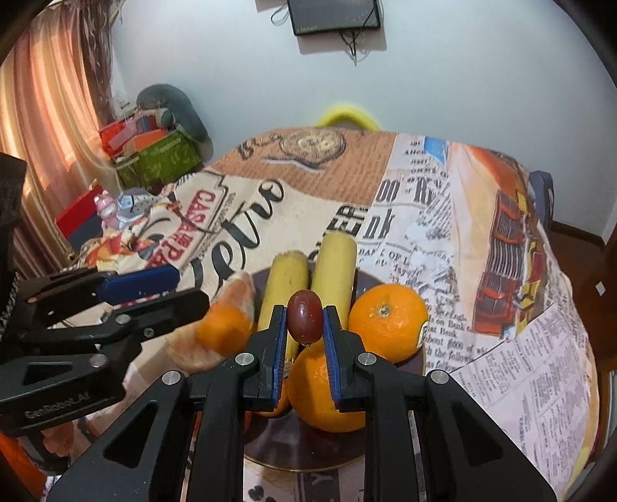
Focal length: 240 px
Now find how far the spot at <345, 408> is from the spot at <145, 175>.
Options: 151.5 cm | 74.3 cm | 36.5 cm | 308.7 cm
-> 151.5 cm
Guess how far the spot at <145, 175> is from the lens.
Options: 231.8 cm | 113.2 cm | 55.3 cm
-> 113.2 cm
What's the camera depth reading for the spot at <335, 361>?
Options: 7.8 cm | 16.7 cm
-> 7.8 cm
